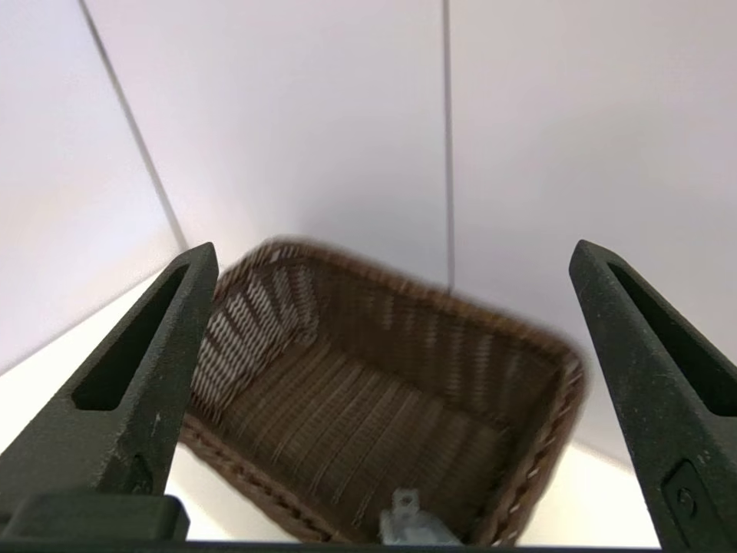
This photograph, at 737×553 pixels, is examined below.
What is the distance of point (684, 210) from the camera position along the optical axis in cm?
25.1

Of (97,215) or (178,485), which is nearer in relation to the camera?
(178,485)

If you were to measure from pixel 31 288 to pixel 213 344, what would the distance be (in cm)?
24.9

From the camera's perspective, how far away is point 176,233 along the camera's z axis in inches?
25.13

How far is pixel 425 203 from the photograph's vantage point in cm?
35.3

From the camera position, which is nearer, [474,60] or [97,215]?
[474,60]

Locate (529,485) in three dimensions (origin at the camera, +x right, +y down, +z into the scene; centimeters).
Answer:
(8.6, 11.1, 26.8)

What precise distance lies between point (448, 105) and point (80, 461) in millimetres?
278

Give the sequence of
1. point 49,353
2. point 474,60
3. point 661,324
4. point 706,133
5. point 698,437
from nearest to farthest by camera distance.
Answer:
point 698,437
point 661,324
point 706,133
point 474,60
point 49,353

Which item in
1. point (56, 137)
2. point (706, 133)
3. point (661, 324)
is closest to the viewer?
point (661, 324)

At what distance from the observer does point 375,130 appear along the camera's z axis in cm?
34.2

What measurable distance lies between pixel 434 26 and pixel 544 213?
123 mm

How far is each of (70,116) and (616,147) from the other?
498 mm

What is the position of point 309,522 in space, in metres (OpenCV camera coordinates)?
(-0.033, 0.136, 0.272)

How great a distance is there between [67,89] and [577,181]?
47.9cm

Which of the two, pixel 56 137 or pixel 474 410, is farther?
pixel 56 137

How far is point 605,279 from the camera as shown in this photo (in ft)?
0.349

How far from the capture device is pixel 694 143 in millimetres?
232

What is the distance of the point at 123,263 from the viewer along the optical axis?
0.600 metres

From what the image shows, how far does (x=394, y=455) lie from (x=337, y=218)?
0.198m

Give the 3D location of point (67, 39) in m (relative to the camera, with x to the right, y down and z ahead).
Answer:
(-0.290, -0.228, 0.464)

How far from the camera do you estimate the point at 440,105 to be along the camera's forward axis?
30.1 cm

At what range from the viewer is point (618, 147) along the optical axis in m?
0.252
